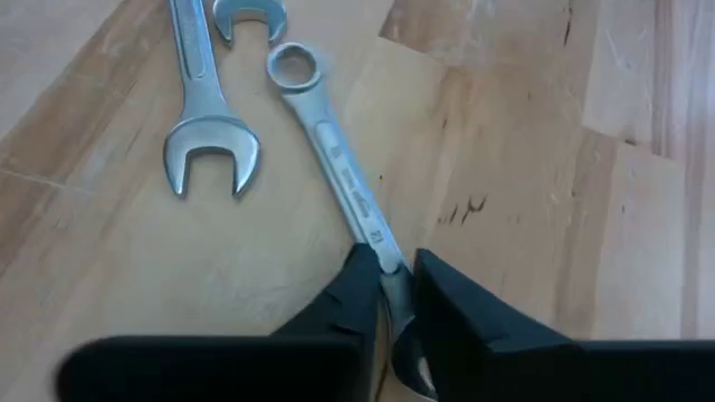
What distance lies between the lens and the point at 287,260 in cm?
8.9

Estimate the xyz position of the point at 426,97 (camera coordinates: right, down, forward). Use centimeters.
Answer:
(1.9, -3.1, 10.5)

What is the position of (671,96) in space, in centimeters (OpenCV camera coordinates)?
(10.6, -3.7, 12.2)

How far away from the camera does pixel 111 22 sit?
0.099 meters

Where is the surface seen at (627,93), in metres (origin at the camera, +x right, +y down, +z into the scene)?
(0.089, -0.037, 0.120)

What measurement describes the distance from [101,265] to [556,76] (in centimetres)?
14.1

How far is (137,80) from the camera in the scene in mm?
97

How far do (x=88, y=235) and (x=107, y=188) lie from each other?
12 millimetres

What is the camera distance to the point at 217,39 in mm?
102

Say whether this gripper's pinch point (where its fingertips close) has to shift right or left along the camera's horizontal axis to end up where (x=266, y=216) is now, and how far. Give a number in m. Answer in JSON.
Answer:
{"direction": "left", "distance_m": 0.034}

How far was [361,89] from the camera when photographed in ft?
0.340

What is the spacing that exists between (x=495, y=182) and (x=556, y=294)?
35 mm

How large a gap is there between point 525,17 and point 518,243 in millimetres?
80

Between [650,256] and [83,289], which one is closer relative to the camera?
[83,289]

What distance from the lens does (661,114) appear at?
0.120 metres

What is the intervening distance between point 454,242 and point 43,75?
11.8cm

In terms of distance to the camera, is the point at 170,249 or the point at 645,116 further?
the point at 645,116

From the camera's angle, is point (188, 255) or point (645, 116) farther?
point (645, 116)

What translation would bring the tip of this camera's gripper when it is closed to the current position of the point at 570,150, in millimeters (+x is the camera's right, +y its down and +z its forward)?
(55, -36, 1)

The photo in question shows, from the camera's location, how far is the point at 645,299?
0.334ft

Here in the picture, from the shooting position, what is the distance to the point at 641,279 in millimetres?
103

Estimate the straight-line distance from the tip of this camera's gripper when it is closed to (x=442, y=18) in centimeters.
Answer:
8.0

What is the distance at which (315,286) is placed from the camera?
0.088 m

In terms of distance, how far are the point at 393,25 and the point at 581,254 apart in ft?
0.288
